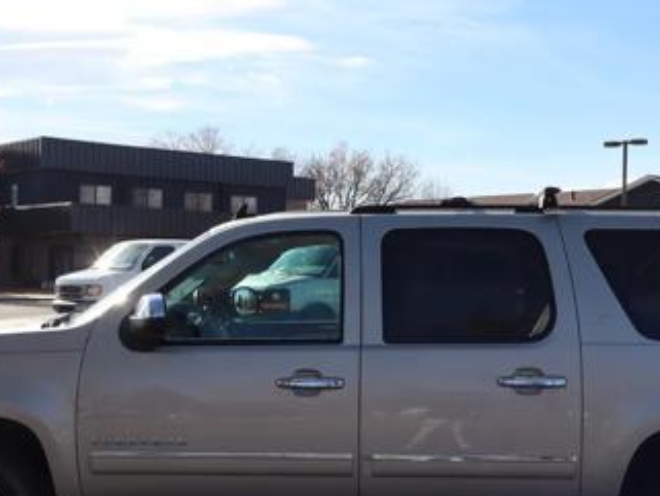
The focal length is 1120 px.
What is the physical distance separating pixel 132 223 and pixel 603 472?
2110 inches

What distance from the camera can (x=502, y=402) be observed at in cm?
472

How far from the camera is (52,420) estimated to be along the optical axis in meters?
4.91

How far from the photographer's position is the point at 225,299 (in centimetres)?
510

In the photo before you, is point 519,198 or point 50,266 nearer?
point 50,266

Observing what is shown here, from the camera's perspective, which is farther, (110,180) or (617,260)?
(110,180)

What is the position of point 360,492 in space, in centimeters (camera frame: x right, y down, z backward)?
(13, 106, -481)

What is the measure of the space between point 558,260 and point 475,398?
74 centimetres

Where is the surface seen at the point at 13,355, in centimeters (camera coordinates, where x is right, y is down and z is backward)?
(-138, 47, -497)

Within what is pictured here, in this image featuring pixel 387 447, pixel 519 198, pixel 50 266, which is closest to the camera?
pixel 387 447

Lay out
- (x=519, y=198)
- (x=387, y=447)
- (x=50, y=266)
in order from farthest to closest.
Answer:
(x=519, y=198)
(x=50, y=266)
(x=387, y=447)

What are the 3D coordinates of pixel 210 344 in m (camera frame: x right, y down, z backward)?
(-0.52, 0.42, -4.93)

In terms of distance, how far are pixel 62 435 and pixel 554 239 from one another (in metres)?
2.33

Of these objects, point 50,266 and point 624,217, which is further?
point 50,266

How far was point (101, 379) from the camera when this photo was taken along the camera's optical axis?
490cm

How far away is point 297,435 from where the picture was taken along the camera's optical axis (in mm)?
4802

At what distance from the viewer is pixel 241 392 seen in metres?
4.83

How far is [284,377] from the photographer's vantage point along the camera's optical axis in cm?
481

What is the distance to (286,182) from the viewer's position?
65648mm

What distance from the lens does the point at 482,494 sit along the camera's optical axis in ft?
15.6

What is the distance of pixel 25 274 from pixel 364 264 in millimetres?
58505

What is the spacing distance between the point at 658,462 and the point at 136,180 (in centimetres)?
5810

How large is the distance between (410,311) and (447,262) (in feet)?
0.97
